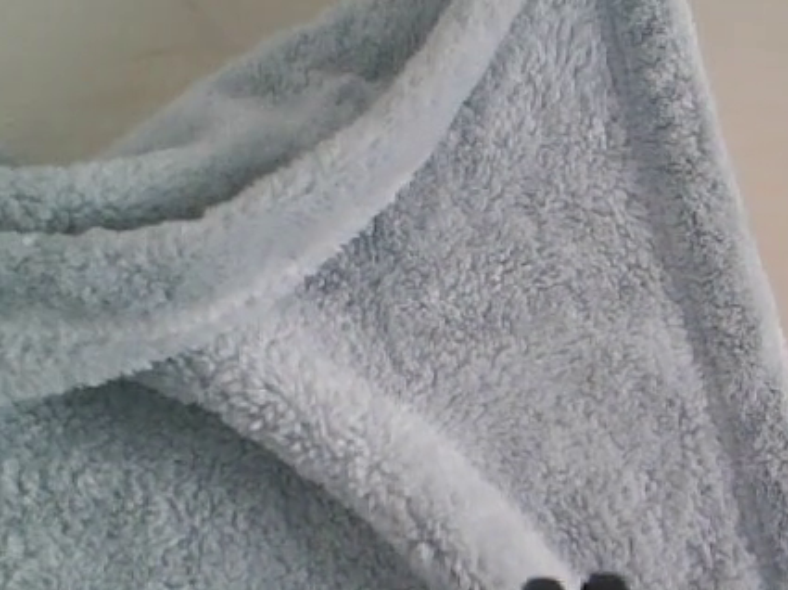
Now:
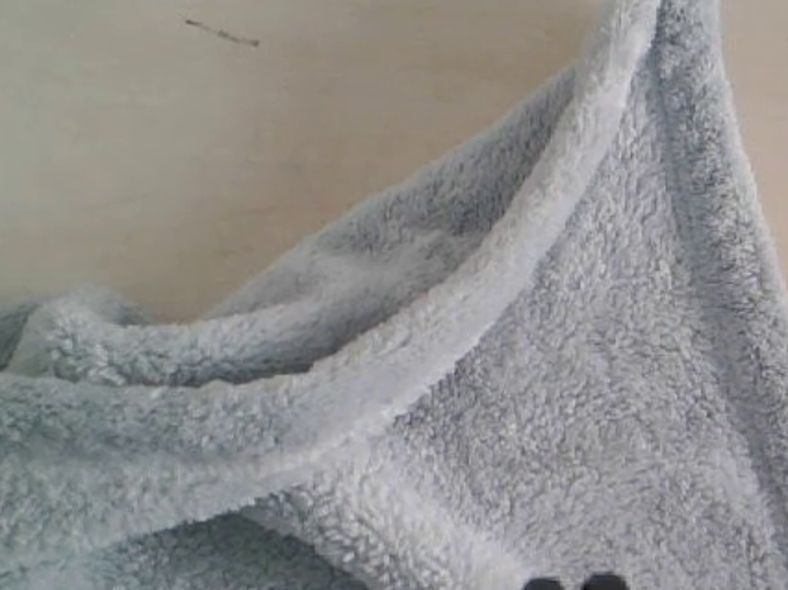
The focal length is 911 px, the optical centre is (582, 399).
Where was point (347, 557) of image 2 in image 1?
[255, 425]
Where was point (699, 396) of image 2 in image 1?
[633, 263]
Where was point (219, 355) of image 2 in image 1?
[101, 201]
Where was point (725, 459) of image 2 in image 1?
[659, 329]
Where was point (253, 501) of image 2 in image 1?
[148, 366]
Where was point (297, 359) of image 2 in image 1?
[190, 208]
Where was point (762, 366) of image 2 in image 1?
[700, 232]
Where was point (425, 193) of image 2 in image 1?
[334, 32]
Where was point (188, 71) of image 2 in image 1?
out of view
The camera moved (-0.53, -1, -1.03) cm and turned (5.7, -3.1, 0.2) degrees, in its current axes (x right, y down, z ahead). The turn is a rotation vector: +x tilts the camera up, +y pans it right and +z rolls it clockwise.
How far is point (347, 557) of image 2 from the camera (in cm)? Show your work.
Same point in image 1: (255, 425)
Lens distortion: small
Corrected for the turn = (255, 425) rotated by (-5.7, 3.1, -0.2) degrees = (308, 516)
Shift in y = 516 − 557 = -41 px
Pixels from centre = 516 − 399 = 117 px
Depth = (focal length × move down − pixels from centre × move ahead) ÷ shift = (911 × (-1) − 117 × (-1.03)) ÷ (-41) = (-911 − (-120.51)) ÷ (-41) = -790.49 ÷ (-41) = 19.3 cm
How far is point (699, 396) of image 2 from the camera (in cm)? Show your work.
Same point in image 1: (633, 263)
Lens distortion: small
Corrected for the turn = (633, 263) rotated by (-5.7, 3.1, -0.2) degrees = (682, 354)
Shift in y = 354 − 396 = -42 px
Pixels from centre = 354 − 399 = -45 px
Depth = (focal length × move down − pixels from centre × move ahead) ÷ shift = (911 × (-1) − (-45) × (-1.03)) ÷ (-42) = (-911 − 46.35) ÷ (-42) = -957.35 ÷ (-42) = 22.8 cm
